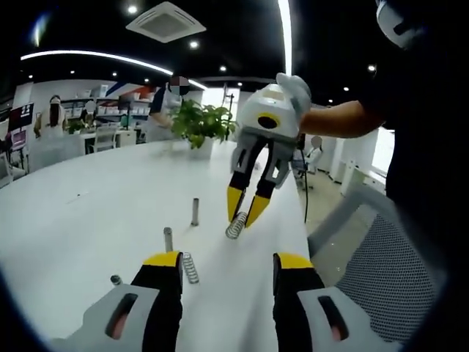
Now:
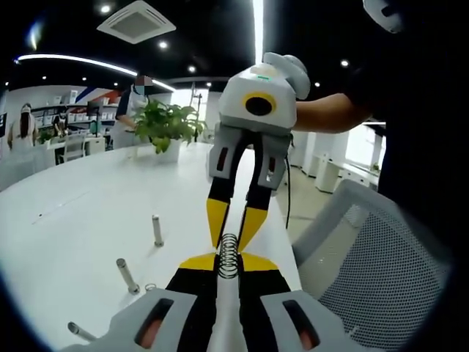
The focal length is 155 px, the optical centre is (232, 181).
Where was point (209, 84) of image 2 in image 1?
[240, 84]
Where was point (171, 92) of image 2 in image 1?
[202, 90]
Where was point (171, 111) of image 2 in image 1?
[206, 111]
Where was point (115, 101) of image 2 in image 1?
[146, 96]
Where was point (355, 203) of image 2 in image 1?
[363, 204]
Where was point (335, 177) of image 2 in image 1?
[360, 184]
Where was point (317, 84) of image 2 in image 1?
[346, 89]
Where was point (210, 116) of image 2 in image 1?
[241, 116]
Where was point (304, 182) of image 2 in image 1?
[329, 187]
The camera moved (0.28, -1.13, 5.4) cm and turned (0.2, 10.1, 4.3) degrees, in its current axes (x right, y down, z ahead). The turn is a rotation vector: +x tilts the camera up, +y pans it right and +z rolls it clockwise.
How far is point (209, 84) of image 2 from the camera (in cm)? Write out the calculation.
In image 1: (240, 84)
Lens distortion: too large to triangulate
Depth ≈ 454.1 cm
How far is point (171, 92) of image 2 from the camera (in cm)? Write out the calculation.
In image 1: (202, 90)
Lens distortion: too large to triangulate
Depth ≈ 467.0 cm
